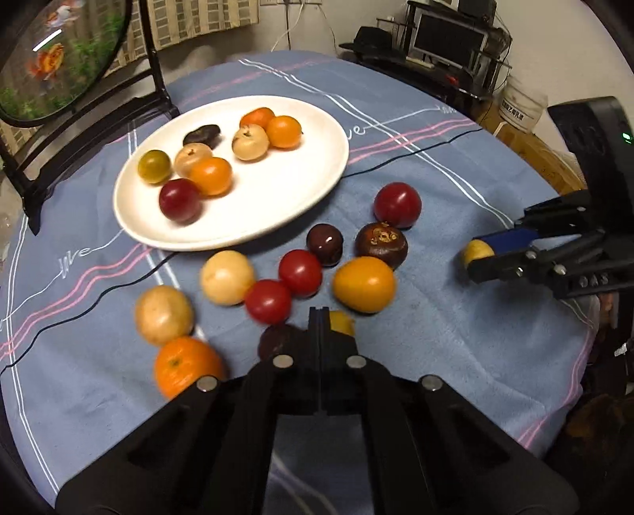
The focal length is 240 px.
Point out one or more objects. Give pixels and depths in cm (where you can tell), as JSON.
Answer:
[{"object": "yellowish fruit", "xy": [342, 322], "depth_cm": 14.1}, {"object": "white plate", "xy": [301, 190], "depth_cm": 21.9}, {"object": "dark fruit", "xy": [277, 341]}]

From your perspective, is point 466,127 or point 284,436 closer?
point 284,436

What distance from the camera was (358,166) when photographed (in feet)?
0.81

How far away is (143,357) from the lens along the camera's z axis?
0.14 meters

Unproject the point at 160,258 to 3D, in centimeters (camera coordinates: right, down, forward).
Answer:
(-13.6, 0.6, 18.0)

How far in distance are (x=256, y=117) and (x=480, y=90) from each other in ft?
3.68

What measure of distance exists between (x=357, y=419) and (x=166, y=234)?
203 mm

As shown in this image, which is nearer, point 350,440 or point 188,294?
point 350,440

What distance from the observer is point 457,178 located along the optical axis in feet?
0.81

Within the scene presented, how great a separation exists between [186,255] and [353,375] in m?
0.17

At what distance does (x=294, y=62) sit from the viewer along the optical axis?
432mm

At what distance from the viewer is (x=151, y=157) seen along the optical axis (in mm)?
201

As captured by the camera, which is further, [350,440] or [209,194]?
[209,194]

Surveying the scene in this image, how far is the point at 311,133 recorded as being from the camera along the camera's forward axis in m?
0.27

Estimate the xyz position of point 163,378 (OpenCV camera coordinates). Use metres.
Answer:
(-0.087, 0.073, 0.104)

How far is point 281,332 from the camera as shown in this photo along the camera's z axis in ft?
0.44

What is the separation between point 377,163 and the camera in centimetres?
25.1

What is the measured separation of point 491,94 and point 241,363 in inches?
51.72
